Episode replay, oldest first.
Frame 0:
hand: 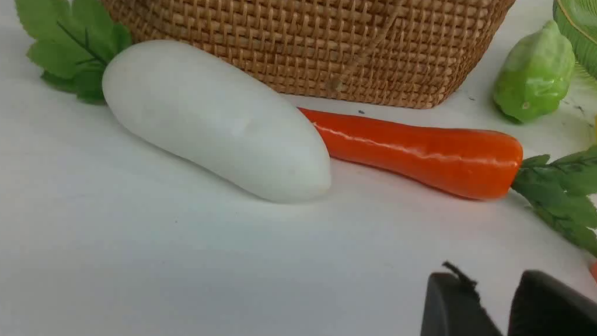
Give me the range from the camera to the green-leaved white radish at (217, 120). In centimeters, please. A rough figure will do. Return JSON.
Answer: {"value_cm": 26}
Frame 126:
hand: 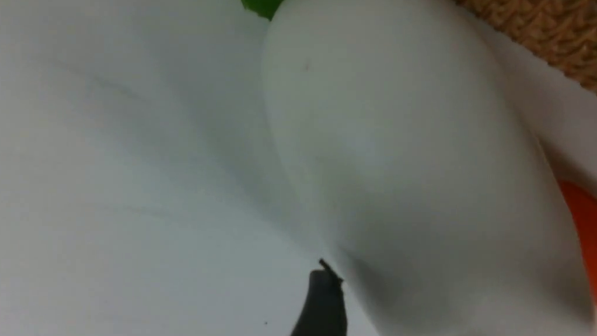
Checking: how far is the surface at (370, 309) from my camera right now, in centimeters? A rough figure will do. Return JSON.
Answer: {"value_cm": 13}
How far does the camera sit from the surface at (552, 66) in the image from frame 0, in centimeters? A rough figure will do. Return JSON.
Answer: {"value_cm": 39}
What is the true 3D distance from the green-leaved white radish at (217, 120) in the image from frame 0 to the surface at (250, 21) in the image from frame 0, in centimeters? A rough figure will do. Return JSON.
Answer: {"value_cm": 7}
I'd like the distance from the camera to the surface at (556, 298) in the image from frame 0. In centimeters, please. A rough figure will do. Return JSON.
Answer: {"value_cm": 10}
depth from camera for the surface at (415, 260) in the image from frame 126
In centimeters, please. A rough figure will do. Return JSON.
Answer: {"value_cm": 12}
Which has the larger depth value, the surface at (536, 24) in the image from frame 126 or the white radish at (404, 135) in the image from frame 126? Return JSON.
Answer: {"value": "surface at (536, 24) in the image from frame 126"}
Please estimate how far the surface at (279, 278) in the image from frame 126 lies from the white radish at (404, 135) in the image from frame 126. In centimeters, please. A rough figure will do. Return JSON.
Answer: {"value_cm": 6}
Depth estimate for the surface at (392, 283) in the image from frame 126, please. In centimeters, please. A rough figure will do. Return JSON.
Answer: {"value_cm": 12}
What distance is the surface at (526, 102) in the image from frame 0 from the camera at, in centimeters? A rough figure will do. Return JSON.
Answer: {"value_cm": 38}
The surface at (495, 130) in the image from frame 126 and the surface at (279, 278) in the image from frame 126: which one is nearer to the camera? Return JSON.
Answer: {"value": "surface at (495, 130) in the image from frame 126"}
